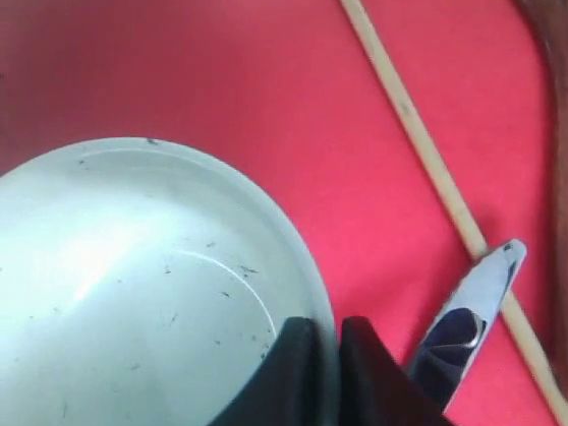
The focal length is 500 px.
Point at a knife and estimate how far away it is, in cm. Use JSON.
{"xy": [473, 305], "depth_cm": 16.1}
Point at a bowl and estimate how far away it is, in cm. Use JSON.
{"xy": [121, 295], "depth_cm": 13.9}
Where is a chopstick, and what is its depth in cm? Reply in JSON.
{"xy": [428, 153], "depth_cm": 17.8}
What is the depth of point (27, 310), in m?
0.13
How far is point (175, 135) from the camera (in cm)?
19.7
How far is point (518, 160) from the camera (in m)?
0.17
